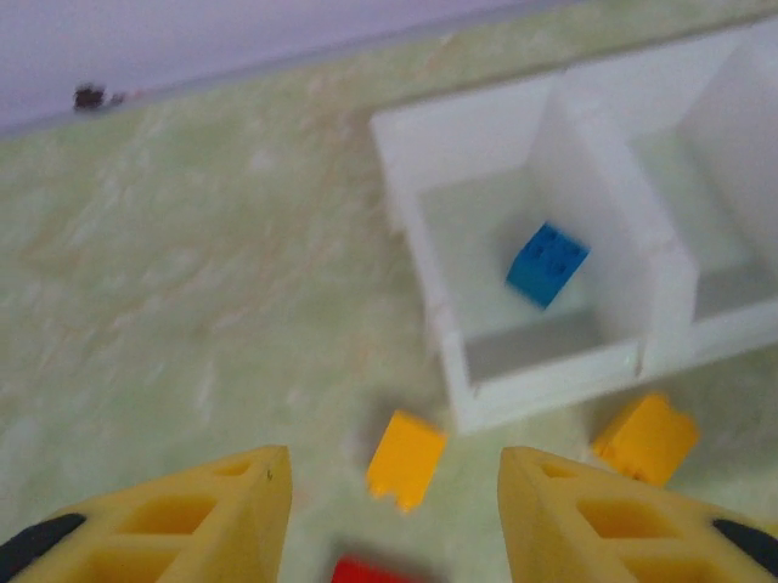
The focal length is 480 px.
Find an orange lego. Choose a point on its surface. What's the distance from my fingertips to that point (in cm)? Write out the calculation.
Where the fingertips would meet: at (394, 440), depth: about 9.5 cm
Orange lego: at (406, 457), depth: about 25.0 cm
Ahead = object depth - fingertip depth = 25.0 - 9.5 = 15.5 cm
Right of the fingertips: about 0.8 cm
Down from the fingertips: about 5.7 cm
Straight-line distance = sqrt(ahead^2 + right^2 + down^2) = sqrt(15.5^2 + 0.8^2 + 5.7^2) = 16.5 cm
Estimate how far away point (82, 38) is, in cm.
36.3
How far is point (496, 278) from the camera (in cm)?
31.7
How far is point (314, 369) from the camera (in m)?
0.30
